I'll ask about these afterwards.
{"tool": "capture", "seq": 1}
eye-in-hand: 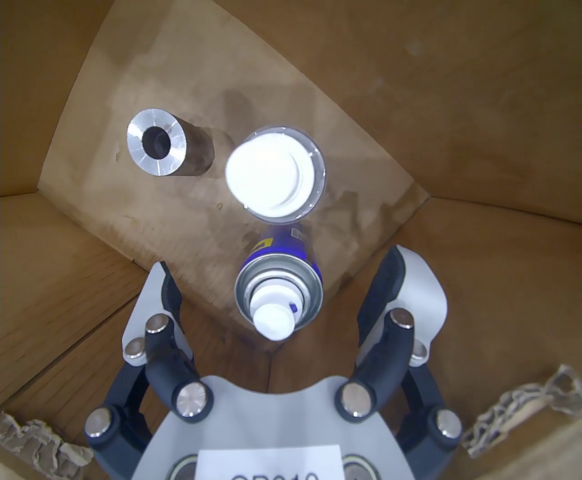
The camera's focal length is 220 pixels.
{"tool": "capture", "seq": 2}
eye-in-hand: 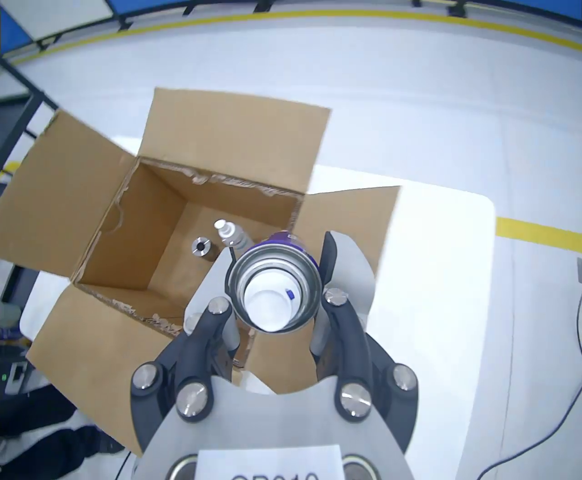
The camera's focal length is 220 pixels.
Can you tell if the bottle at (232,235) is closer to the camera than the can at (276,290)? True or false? False
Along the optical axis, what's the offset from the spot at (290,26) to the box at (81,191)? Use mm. Approximately -1284 millimetres
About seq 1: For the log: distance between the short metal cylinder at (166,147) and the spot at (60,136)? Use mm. Approximately 132 millimetres
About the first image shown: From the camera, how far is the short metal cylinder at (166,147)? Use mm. Approximately 149 millimetres
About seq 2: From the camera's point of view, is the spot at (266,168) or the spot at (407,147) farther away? The spot at (407,147)
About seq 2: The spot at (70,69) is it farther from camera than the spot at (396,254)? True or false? True
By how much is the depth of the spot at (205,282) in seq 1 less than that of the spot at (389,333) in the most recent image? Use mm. 152 millimetres
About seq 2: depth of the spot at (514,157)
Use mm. Approximately 1074 millimetres
